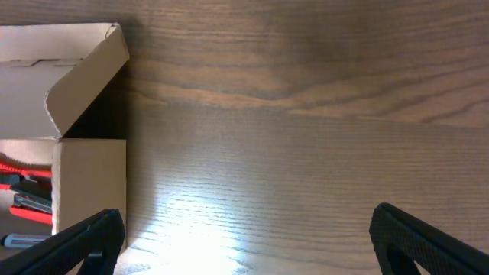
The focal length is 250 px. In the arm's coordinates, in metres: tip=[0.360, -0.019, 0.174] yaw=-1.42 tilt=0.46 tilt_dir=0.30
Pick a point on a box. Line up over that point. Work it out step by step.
Box: pixel (62, 59)
Going straight down, the gripper lands at: (255, 172)
Error right in the picture ≈ -0.237 m
Error up in the picture ≈ 0.133 m
Picture right, in the arm's axes = (cos(yaw), sin(yaw)) = (cos(-1.42), sin(-1.42)) = (0.150, -0.989)
Picture up, in the arm's axes = (-sin(yaw), cos(yaw)) = (0.989, 0.150)
Move = error right × picture right + error up × picture up = -0.237 × (0.150, -0.989) + 0.133 × (0.989, 0.150) = (0.096, 0.254) m
Goal = tip + move = (0.360, -0.019) + (0.096, 0.254) = (0.456, 0.235) m
Distance to move = √(0.096² + 0.254²) = 0.272 m
Lined up before the move (within 0.02 m)? 0.272 ≥ 0.02, so no
